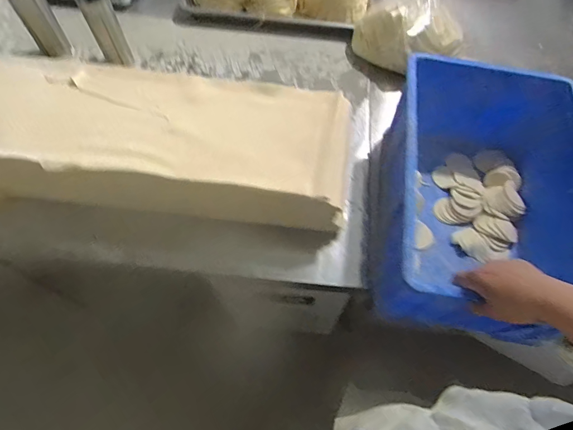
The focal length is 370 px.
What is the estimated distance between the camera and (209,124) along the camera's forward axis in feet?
2.600

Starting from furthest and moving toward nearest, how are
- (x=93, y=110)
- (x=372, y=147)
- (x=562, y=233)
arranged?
(x=372, y=147)
(x=93, y=110)
(x=562, y=233)

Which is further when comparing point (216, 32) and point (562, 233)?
point (216, 32)

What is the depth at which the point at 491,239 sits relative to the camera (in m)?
0.782

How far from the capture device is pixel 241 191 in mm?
774

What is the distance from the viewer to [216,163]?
0.754 meters

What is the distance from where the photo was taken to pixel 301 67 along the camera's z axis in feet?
3.461

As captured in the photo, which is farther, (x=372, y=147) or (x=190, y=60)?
(x=190, y=60)

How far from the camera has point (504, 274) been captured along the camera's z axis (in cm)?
47.7

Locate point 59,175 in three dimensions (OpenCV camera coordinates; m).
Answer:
(-0.438, -0.077, 0.745)

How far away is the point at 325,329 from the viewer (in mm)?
1266

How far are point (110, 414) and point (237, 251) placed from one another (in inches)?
41.54

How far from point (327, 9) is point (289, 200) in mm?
688

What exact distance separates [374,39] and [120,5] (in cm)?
76.2

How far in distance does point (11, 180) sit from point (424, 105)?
912 mm

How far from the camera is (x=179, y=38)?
1108mm

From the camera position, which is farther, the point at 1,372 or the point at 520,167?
the point at 1,372

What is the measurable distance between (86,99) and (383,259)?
72.6 cm

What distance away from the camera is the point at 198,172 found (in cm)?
74.7

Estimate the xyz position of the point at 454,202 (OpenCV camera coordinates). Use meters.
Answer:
(0.383, -0.027, 0.813)

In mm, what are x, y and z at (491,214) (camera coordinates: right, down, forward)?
(462, -2, 799)

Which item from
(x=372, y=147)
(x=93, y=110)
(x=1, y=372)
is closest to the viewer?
(x=93, y=110)

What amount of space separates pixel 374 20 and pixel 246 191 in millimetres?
615
